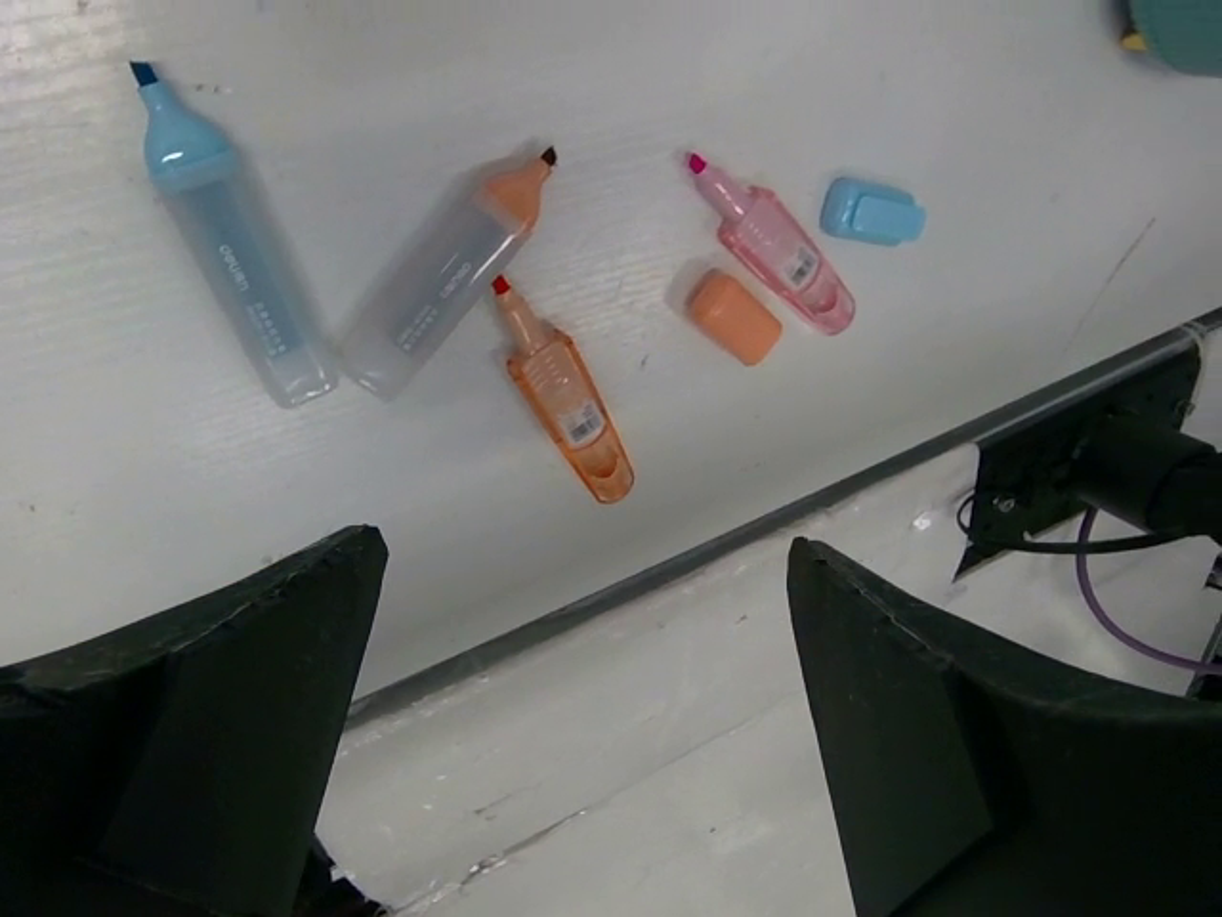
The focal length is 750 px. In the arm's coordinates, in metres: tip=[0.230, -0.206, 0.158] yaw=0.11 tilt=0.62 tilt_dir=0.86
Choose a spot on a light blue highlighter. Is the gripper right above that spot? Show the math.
Light blue highlighter: at (193, 161)
Where the gripper would land: (412, 351)
Gap right in the image ~ -0.054 m
Gap up in the image ~ 0.063 m
Image right, in the arm's axes = (cos(yaw), sin(yaw)) = (cos(0.11), sin(0.11)) = (0.994, 0.110)
Image up, in the arm's axes = (-sin(yaw), cos(yaw)) = (-0.110, 0.994)
Move = gap right * image right + gap up * image up = -0.054 * (0.994, 0.110) + 0.063 * (-0.110, 0.994) = (-0.061, 0.057) m
Target = tip + move = (0.230, -0.206) + (-0.061, 0.057) = (0.169, -0.149) m
Distance to move = sqrt((-0.061)**2 + 0.057**2) = 0.083 m
Lined up (within 0.02 m)? 0.083 >= 0.02, so no
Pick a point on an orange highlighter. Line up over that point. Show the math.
Orange highlighter: at (548, 371)
Where the gripper would land: (412, 351)
Gap right in the image ~ 0.050 m
Gap up in the image ~ -0.016 m
Image right, in the arm's axes = (cos(yaw), sin(yaw)) = (cos(0.11), sin(0.11)) = (0.994, 0.110)
Image up, in the arm's axes = (-sin(yaw), cos(yaw)) = (-0.110, 0.994)
Move = gap right * image right + gap up * image up = 0.050 * (0.994, 0.110) + (-0.016) * (-0.110, 0.994) = (0.051, -0.010) m
Target = tip + move = (0.230, -0.206) + (0.051, -0.010) = (0.281, -0.216) m
Distance to move = sqrt(0.051**2 + (-0.010)**2) = 0.052 m
Lined up to begin with (within 0.02 m)? 0.052 >= 0.02, so no
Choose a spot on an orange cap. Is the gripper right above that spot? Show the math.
Orange cap: at (722, 306)
Where the gripper would land: (412, 351)
Gap right in the image ~ 0.123 m
Gap up in the image ~ 0.002 m
Image right, in the arm's axes = (cos(yaw), sin(yaw)) = (cos(0.11), sin(0.11)) = (0.994, 0.110)
Image up, in the arm's axes = (-sin(yaw), cos(yaw)) = (-0.110, 0.994)
Move = gap right * image right + gap up * image up = 0.123 * (0.994, 0.110) + 0.002 * (-0.110, 0.994) = (0.122, 0.016) m
Target = tip + move = (0.230, -0.206) + (0.122, 0.016) = (0.352, -0.190) m
Distance to move = sqrt(0.122**2 + 0.016**2) = 0.123 m
Lined up (within 0.02 m)? 0.123 >= 0.02, so no
